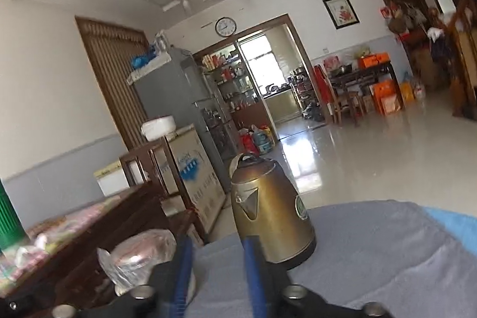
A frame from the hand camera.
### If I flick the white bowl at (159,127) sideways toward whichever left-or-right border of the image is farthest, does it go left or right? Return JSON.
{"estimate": "right"}

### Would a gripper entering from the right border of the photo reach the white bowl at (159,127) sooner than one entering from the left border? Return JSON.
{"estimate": "no"}

